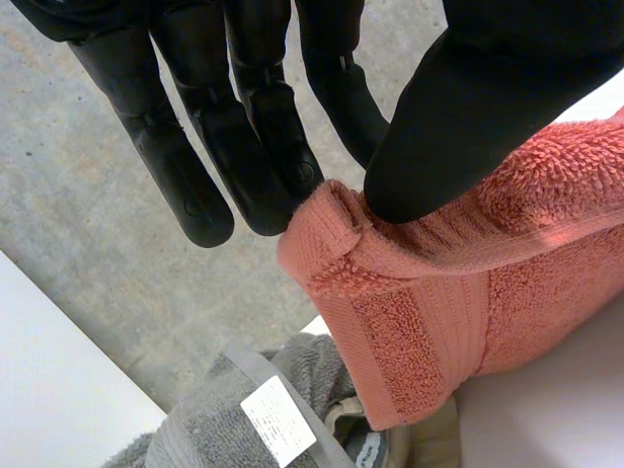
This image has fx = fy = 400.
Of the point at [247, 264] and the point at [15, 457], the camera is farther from the point at [247, 264].
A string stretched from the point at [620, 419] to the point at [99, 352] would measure 63.3 cm.
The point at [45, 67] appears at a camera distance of 56.7 cm.
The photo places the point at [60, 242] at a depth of 59.5 cm.
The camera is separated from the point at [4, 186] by 57.8 cm.
